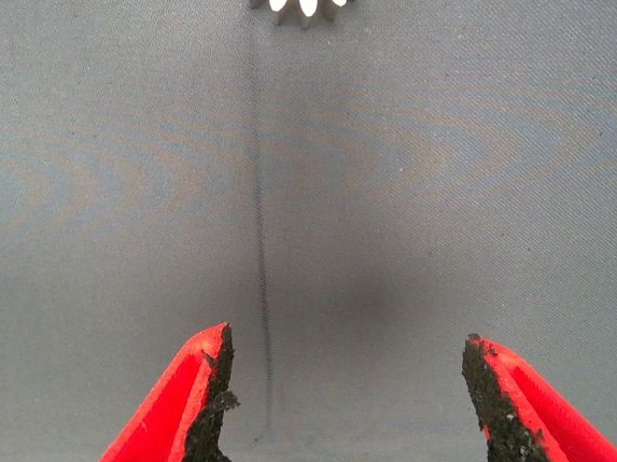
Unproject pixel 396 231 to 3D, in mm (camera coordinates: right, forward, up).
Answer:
(40, 190, 0)

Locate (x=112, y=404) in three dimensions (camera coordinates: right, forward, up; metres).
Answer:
(-0.100, 0.211, -0.089)

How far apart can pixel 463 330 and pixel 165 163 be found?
161mm

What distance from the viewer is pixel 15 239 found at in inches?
7.14

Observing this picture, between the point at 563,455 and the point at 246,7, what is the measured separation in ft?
0.535

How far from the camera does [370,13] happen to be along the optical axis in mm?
161

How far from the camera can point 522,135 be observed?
18.0 centimetres

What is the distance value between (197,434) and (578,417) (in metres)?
0.066

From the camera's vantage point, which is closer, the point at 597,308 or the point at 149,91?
the point at 149,91

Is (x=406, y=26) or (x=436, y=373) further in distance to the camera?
(x=436, y=373)

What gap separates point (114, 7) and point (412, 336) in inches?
7.46

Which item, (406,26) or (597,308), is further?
(597,308)

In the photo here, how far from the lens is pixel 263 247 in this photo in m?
0.188

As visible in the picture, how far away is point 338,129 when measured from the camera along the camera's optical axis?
0.174 meters

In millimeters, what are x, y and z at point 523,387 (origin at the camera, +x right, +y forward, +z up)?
(41, 79, -30)

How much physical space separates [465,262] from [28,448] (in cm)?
24.5

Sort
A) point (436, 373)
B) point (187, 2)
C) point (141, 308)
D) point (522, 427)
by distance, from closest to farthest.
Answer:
point (522, 427) → point (187, 2) → point (141, 308) → point (436, 373)

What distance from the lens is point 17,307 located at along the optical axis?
191 mm

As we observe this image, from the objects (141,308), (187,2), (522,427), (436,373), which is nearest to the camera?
(522,427)

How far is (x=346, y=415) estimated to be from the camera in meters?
0.221

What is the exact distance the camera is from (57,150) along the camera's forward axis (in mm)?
170

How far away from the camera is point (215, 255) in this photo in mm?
188

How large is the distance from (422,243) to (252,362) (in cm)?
10.1
